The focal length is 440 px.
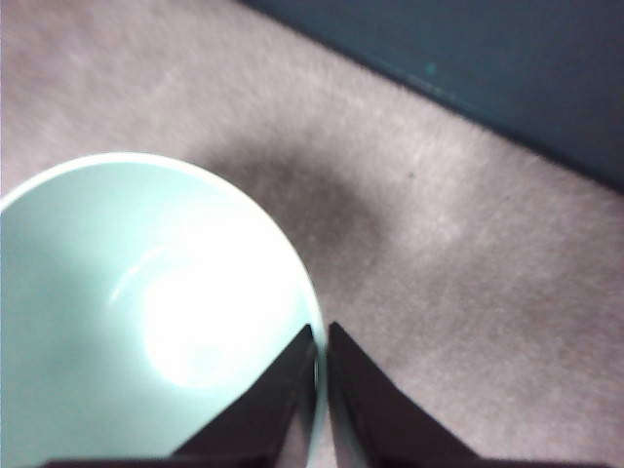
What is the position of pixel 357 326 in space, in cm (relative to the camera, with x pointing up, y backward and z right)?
(-3.5, -16.3, 1.4)

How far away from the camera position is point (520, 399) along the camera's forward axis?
15.1 cm

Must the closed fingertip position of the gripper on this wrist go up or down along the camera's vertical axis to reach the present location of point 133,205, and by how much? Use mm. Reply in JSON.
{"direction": "up", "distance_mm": 39}

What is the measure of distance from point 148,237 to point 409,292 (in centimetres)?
9.9

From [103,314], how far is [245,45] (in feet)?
0.397

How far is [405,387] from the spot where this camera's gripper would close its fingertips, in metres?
0.052

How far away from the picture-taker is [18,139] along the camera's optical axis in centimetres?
19.7

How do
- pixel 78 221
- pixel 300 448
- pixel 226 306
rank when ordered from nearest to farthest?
pixel 300 448, pixel 78 221, pixel 226 306

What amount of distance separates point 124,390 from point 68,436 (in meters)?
0.022

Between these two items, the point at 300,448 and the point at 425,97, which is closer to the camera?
the point at 300,448

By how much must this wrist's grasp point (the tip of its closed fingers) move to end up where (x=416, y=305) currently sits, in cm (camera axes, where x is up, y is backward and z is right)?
(0.3, -3.6, 3.4)

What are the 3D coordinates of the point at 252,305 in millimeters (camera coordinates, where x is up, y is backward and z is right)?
(-28, -167, -26)

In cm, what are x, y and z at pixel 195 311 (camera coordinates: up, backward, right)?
(-3.1, -17.2, -4.9)

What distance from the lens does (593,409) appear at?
14.6 cm

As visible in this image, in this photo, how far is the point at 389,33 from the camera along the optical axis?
0.168m

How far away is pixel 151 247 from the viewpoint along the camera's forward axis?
168mm

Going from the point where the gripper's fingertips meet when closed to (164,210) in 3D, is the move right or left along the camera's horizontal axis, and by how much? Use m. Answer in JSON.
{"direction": "left", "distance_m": 0.055}

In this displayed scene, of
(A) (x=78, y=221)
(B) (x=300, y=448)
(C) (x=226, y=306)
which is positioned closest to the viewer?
(B) (x=300, y=448)

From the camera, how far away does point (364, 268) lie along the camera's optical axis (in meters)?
0.164

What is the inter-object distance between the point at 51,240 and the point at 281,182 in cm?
8.2

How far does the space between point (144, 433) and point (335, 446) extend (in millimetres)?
87

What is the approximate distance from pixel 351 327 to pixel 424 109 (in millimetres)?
86

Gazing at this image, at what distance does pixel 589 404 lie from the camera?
0.147 meters

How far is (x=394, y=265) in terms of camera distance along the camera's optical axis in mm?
162

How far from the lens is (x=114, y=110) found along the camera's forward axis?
0.190 meters

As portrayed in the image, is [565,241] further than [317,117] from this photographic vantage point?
No

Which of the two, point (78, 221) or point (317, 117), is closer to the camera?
point (78, 221)
